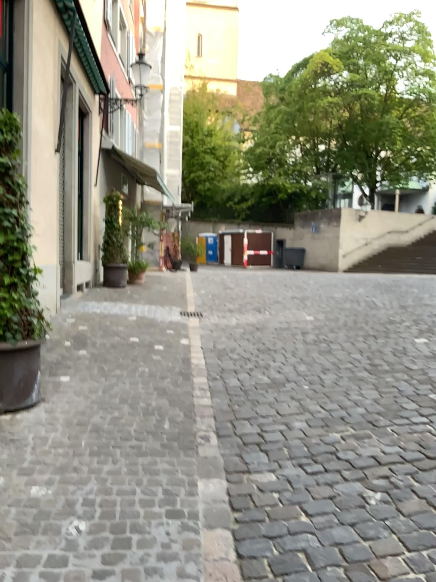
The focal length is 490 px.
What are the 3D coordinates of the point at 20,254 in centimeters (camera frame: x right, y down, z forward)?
(-148, -26, 365)

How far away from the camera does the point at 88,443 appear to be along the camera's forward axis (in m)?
3.11

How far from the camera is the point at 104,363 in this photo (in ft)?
15.8

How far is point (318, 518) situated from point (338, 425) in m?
1.21

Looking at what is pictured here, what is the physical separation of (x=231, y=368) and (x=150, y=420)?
156 centimetres

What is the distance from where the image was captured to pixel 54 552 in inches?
82.8

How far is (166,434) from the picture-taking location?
333cm

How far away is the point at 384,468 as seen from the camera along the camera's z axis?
114 inches

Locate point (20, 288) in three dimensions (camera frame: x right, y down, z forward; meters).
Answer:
(-1.48, 0.00, 3.64)

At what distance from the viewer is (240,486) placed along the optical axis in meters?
2.71

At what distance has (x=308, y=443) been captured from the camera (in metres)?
3.26

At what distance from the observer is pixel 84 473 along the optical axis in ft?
8.98

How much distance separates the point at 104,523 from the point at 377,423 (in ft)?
6.94

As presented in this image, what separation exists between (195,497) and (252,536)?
0.41m

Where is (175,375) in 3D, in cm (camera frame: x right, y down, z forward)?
(-42, 81, 462)

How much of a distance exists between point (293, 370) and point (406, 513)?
8.24ft

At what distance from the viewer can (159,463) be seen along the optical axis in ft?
9.53

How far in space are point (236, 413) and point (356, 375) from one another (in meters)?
1.53
